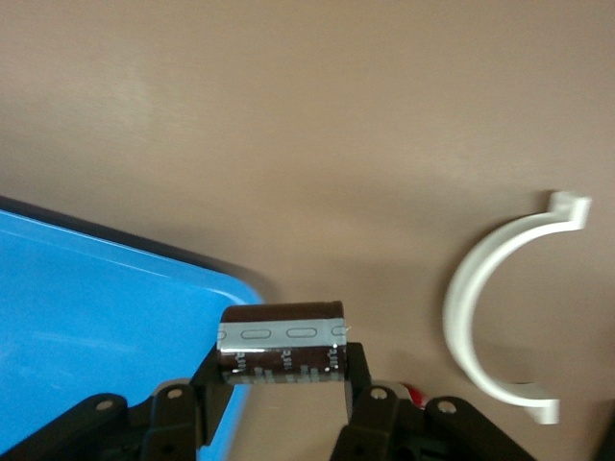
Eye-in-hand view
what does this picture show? a black gripper is holding a brown cylindrical capacitor with a pale stripe over a tan surface, near a blue tray-like object and a white curved piece.
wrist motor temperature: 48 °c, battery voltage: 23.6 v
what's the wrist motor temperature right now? 48 °c
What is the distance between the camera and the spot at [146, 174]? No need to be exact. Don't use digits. eleven inches
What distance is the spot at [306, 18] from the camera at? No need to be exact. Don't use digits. ten inches
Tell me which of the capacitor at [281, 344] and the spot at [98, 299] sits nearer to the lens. the capacitor at [281, 344]
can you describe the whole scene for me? two black gripper fingers at the bottom hold a dark brown cylinder with a light stripe and printed markings. a bright blue tray-like object with a rounded corner is on the left, and a white c-shaped piece lies on the right. the surface behind them is plain tan, and a bit of something red peeks out behind the right finger.
